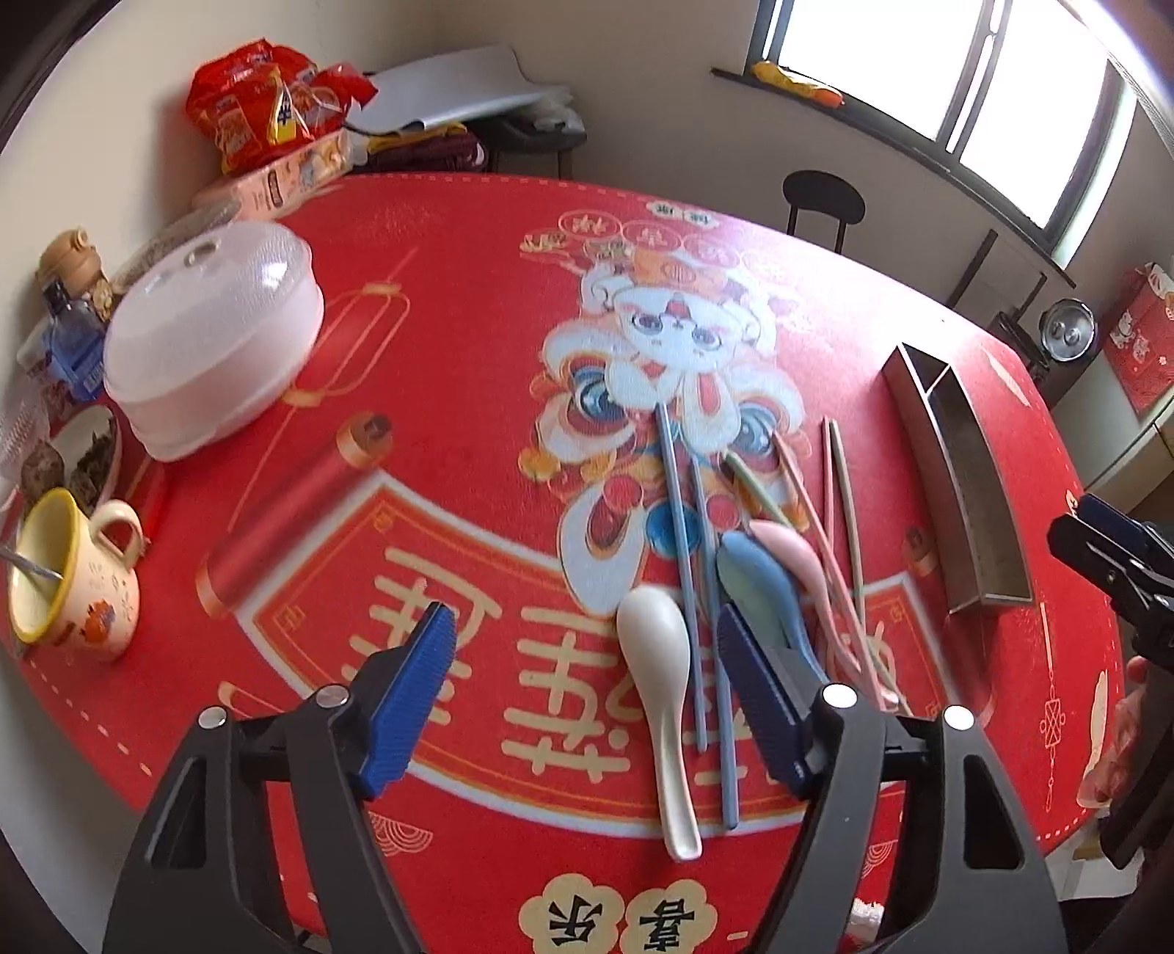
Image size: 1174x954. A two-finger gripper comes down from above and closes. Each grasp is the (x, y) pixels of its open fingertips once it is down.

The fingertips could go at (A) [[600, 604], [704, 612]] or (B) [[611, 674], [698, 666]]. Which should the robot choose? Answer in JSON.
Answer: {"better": "B", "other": "slips"}

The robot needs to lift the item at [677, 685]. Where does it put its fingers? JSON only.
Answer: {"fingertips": [[627, 718], [696, 713]]}

